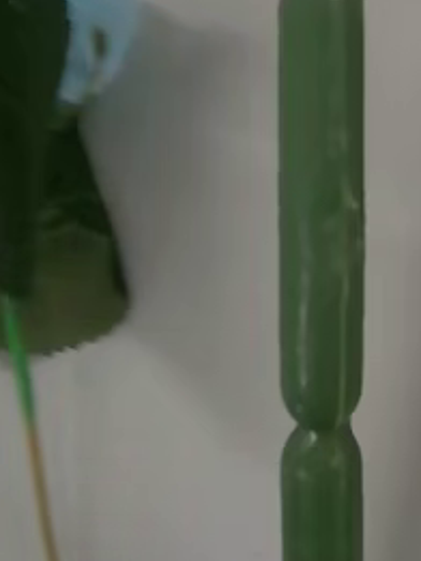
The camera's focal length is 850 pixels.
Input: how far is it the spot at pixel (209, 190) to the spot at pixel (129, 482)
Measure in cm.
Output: 9.8 cm
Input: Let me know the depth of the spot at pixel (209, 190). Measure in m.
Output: 0.278 m
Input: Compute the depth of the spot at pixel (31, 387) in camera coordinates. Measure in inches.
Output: 12.0 in
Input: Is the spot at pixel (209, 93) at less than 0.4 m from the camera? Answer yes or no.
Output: yes
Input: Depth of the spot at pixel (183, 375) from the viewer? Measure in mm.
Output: 280 mm
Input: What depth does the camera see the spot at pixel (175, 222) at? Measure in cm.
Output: 28.3 cm
